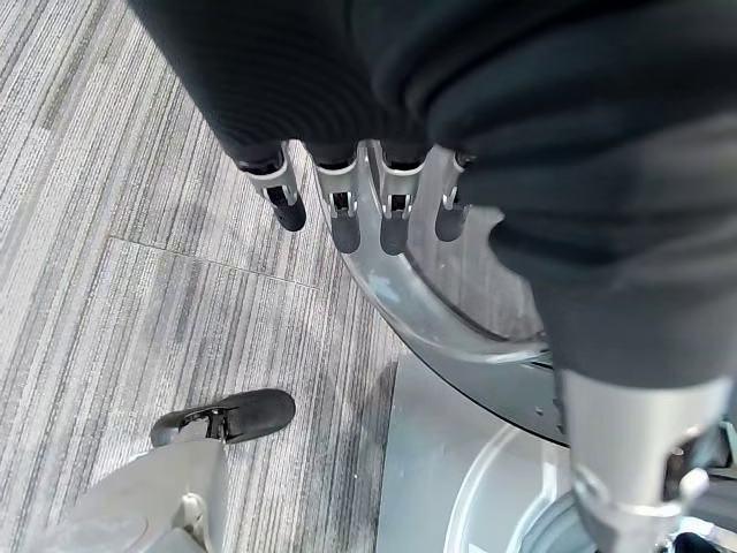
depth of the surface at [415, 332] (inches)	10.5
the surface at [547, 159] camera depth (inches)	2.3
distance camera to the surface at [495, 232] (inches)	3.1
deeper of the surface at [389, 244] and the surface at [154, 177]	surface at [154, 177]
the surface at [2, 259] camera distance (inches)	17.4
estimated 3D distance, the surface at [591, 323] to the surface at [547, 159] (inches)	1.3
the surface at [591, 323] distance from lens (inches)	2.7
